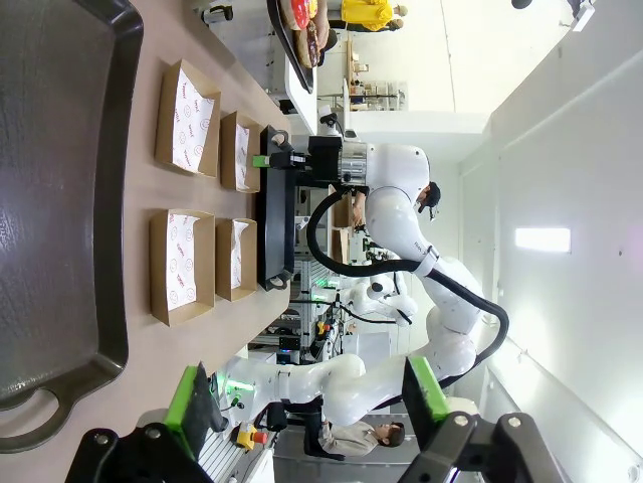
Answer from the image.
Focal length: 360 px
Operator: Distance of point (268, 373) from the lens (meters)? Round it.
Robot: 0.99 meters
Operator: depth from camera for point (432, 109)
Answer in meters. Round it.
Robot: 4.26 meters
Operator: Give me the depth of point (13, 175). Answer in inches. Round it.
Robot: 8 inches
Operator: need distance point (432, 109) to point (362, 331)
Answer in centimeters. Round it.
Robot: 304 centimeters
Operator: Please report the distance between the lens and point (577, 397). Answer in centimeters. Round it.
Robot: 192 centimeters
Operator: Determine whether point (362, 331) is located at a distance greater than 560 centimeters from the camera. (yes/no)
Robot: no
